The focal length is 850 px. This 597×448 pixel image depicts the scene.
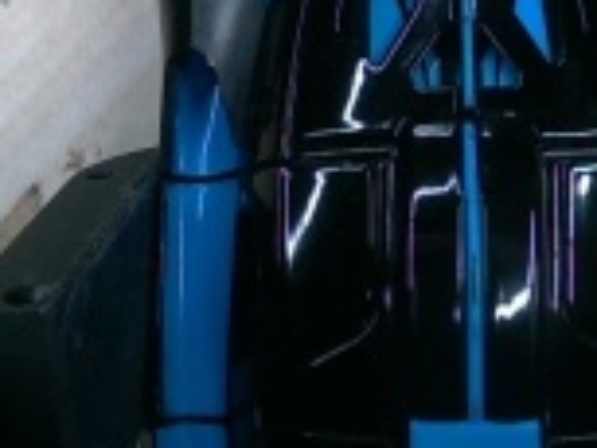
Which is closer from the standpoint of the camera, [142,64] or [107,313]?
[107,313]

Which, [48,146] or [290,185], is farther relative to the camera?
[48,146]

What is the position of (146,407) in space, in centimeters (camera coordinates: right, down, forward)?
(-1.4, 1.7, 8.1)

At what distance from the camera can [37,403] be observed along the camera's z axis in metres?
0.066

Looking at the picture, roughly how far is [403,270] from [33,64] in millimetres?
69

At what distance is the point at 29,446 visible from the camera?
2.65 inches

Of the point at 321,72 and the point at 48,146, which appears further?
the point at 48,146

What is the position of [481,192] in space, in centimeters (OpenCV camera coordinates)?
(1.6, -0.3, 7.3)

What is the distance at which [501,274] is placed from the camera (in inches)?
2.84

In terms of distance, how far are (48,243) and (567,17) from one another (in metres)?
0.050

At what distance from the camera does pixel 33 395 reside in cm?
6.6

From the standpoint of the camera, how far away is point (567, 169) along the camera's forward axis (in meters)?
0.074

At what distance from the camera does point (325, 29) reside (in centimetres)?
7.8

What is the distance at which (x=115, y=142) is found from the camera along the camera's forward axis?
0.116 meters

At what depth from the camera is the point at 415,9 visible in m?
0.077

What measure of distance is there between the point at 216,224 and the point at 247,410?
0.017 meters

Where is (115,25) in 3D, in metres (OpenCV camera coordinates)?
(-0.025, -0.028, 0.117)

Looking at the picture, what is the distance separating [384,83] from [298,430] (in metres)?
0.032

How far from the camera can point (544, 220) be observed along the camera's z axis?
0.073 m

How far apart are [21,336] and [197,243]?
20 mm
